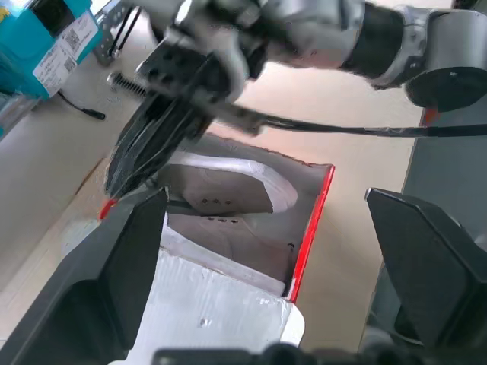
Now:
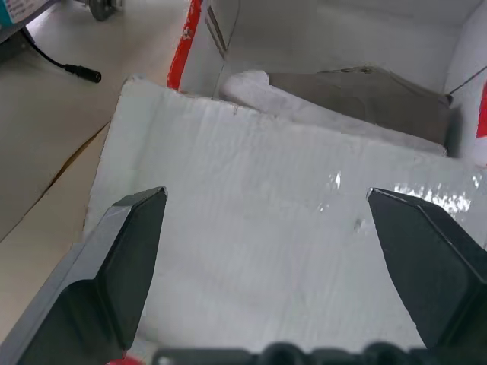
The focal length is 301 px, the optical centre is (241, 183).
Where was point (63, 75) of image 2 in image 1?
[82, 115]
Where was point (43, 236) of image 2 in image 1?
[75, 224]
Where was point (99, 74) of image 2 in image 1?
[104, 114]
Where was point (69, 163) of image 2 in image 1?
[87, 178]
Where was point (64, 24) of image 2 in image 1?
[80, 71]
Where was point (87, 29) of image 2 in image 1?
[95, 75]
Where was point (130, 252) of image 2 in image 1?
on the gripper
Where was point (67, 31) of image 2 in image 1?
[82, 77]
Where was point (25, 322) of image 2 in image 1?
on the gripper
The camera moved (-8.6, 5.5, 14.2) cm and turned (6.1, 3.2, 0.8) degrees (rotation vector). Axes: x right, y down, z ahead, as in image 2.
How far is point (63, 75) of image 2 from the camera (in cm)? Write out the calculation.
Same point in image 1: (82, 115)
Lens distortion: small
With the camera's turn undone = (82, 115) rotated by (-6.1, -3.2, -0.8) degrees = (62, 149)
Parallax in y = 149 - 75 = 74 px
Pixels from centre = 149 - 183 = -34 px
Depth = (focal length × move down - pixels from centre × move ahead) / parallax = (301 × 5.5 - (-34) × 14.2) / 74 = (1655.5 - (-482.8)) / 74 = 2138.3 / 74 = 28.9 cm
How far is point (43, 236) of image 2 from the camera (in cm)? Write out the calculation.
Same point in image 1: (75, 224)
Lens distortion: small
With the camera's turn undone = (75, 224) rotated by (-6.1, -3.2, -0.8) degrees = (49, 262)
Parallax in y = 262 - 236 = 26 px
Pixels from centre = 262 - 183 = 79 px
Depth = (focal length × move down - pixels from centre × move ahead) / parallax = (301 × 5.5 - 79 × 14.2) / 26 = (1655.5 - 1121.8) / 26 = 533.7 / 26 = 20.5 cm
